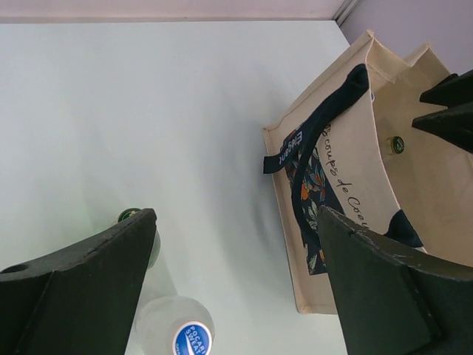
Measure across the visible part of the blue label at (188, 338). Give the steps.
True size ≈ 2.7 cm
Endpoints: (175, 338), (211, 338)
Size in the image = 211 - 175 = 36 px
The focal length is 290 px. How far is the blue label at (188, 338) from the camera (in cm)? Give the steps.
Distance from the camera = focal length · true size / size in the image = 290 · 2.7 / 36 = 21.8 cm
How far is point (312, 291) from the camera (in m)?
0.439
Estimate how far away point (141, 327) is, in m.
0.314
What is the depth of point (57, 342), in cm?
7.3
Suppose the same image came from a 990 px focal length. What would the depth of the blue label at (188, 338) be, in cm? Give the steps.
Distance from the camera = focal length · true size / size in the image = 990 · 2.7 / 36 = 74.2 cm
